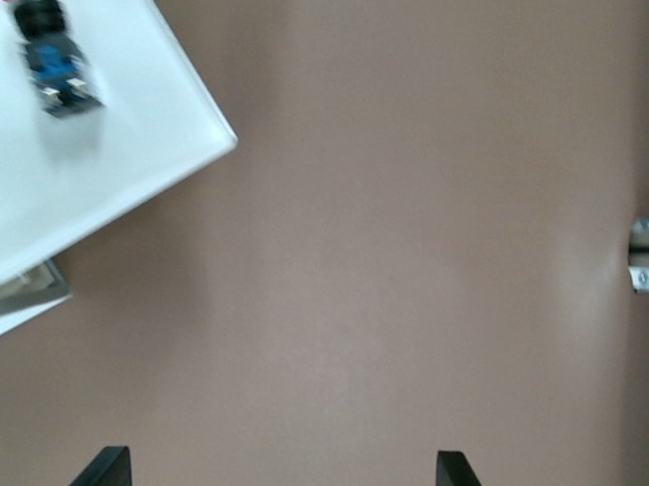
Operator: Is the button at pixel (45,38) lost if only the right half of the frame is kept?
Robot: Yes
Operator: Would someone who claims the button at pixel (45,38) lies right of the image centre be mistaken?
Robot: Yes
